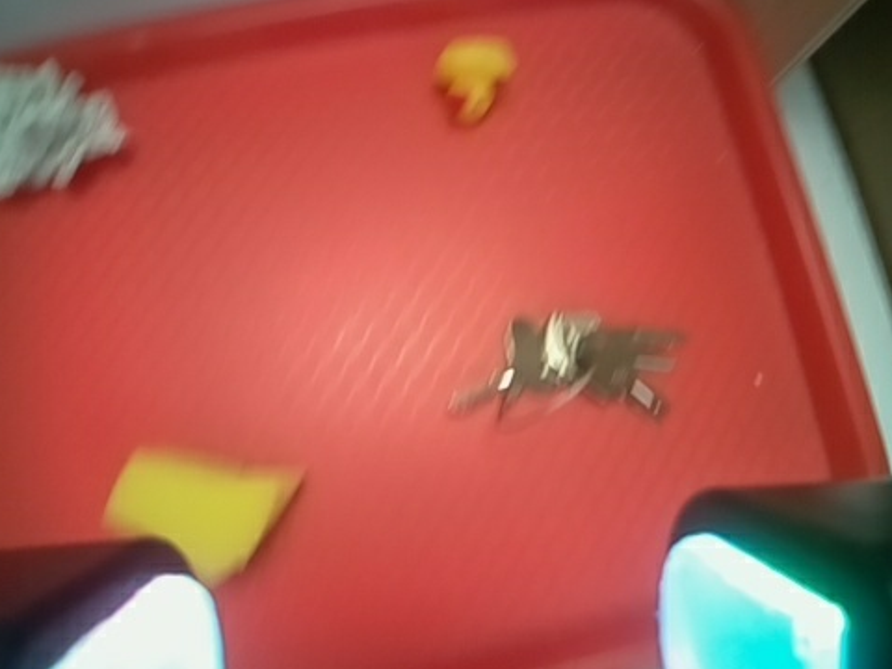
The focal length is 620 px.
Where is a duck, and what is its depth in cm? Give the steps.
Position in the image: (474, 77)
Edge pixels: (440, 52), (497, 91)
Apparent span = sqrt((497 - 440)^2 + (91 - 52)^2) = 69 px
Actual span: about 3.0 cm
Distance from the camera = focal length * actual span / apparent span = 620 * 3.0 / 69 = 27.0 cm
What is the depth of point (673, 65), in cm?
27.9
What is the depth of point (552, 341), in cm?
25.1
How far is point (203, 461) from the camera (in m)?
0.235
